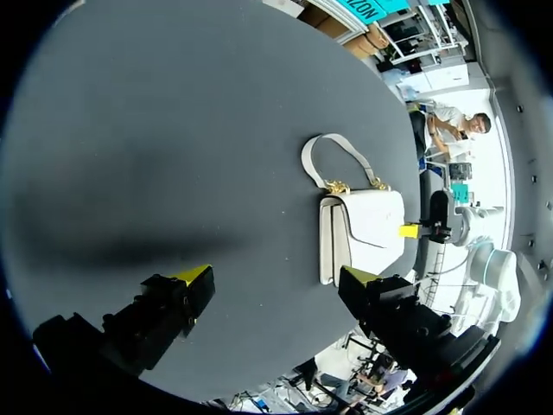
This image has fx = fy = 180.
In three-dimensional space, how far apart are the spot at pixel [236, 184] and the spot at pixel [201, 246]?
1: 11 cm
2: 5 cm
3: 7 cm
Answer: 3
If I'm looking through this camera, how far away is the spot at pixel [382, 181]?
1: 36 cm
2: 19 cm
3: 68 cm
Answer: 1
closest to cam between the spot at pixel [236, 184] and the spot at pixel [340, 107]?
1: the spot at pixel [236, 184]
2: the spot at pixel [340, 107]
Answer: 1
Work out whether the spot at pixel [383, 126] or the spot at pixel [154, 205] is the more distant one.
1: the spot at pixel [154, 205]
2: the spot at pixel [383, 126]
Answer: 2
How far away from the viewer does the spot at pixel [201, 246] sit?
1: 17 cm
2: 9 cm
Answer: 1
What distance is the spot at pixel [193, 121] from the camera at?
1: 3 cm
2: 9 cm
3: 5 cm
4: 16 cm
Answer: 4
